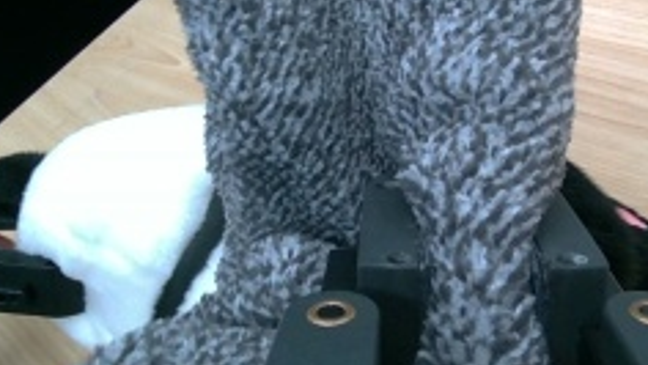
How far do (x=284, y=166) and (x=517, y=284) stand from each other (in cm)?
4.4

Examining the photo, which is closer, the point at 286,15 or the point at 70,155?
the point at 286,15

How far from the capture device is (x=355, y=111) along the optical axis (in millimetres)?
100

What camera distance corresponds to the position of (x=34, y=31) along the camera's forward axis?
0.662 meters

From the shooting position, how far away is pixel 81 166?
0.227 metres

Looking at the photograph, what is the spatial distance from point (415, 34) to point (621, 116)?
0.239m

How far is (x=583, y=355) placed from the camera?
0.240 feet

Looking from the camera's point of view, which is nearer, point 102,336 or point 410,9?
point 410,9

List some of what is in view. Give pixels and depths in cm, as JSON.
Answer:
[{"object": "grey fleece", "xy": [377, 61], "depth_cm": 9.4}, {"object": "panda", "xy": [122, 204], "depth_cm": 21.7}]

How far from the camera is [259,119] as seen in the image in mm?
98

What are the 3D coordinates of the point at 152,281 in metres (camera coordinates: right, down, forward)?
(-0.057, 0.034, 0.213)

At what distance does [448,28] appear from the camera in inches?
3.29

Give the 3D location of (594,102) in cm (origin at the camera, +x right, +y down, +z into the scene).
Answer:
(14.2, -4.2, 29.6)

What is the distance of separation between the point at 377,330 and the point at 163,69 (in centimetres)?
45.0

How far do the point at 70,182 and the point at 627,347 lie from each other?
205 millimetres

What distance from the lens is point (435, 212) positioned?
0.080 metres

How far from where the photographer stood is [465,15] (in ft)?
0.271
